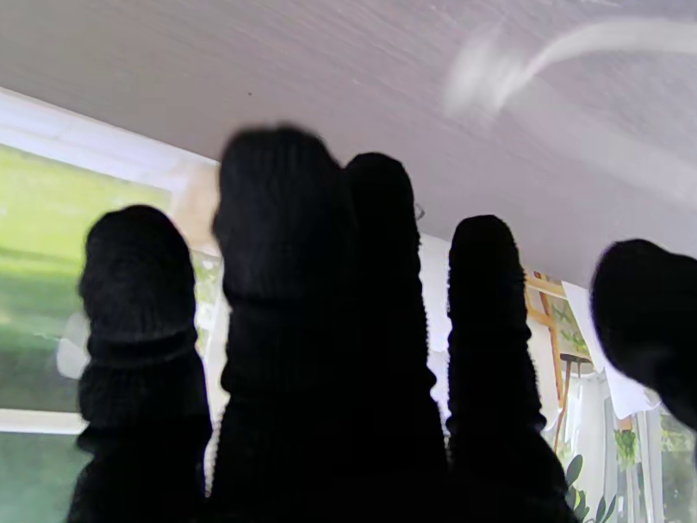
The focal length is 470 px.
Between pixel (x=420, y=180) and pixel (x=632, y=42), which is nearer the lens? pixel (x=632, y=42)
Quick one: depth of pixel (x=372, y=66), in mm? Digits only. 225
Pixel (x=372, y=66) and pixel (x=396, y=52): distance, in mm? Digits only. 16
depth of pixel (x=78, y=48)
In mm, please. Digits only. 242
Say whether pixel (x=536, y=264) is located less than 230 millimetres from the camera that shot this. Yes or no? no
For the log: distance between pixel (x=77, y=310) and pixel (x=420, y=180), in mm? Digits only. 255
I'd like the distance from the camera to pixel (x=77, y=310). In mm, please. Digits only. 314
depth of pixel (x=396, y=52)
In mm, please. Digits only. 213
